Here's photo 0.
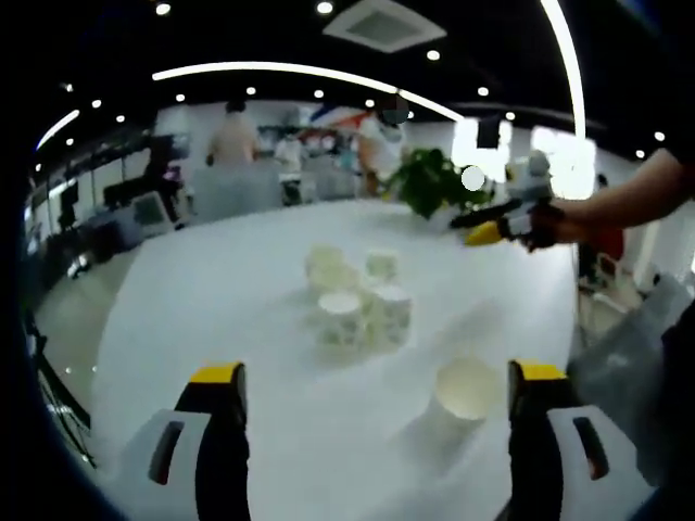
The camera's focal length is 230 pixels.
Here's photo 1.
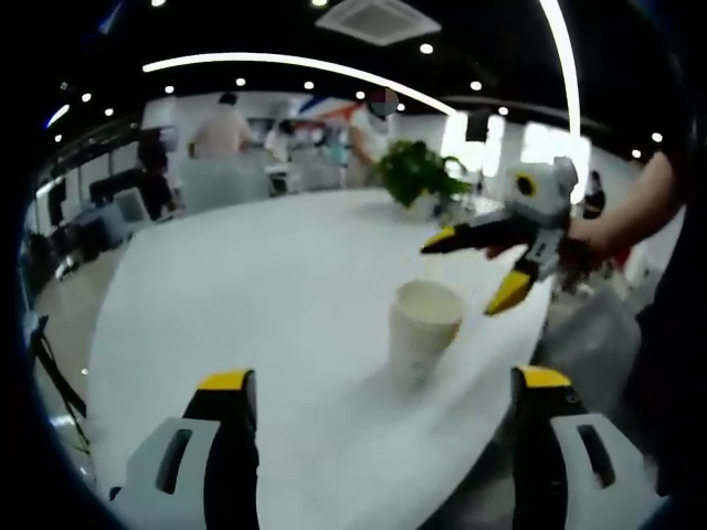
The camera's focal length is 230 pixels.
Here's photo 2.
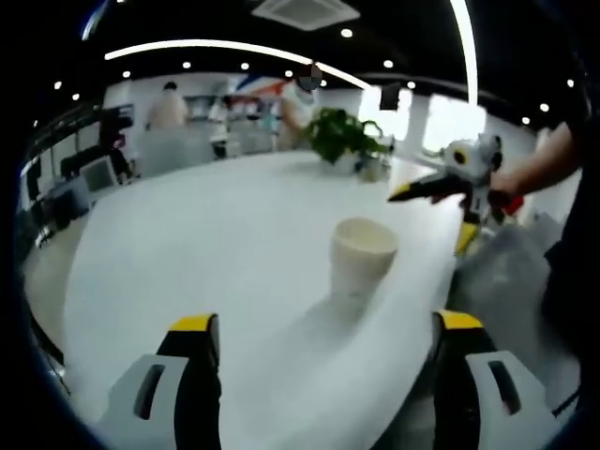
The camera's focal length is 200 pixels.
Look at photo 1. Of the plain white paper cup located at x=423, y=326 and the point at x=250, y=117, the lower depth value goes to the plain white paper cup located at x=423, y=326.
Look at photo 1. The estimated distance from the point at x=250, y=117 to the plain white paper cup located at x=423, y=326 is 547.8 cm.
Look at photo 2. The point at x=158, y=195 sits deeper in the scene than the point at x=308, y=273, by 22.0 cm.
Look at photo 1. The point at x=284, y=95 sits 384.4 cm from the camera.
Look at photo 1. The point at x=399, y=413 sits 22.7 cm from the camera.
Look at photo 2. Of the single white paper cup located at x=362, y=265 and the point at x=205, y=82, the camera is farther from the point at x=205, y=82.
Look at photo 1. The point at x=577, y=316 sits 28.5 cm from the camera.
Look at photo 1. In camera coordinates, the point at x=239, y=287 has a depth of 39.6 cm.
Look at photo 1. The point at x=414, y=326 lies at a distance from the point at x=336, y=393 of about 12.9 cm.
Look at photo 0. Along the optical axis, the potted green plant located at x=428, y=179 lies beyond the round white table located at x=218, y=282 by 28.0 cm.
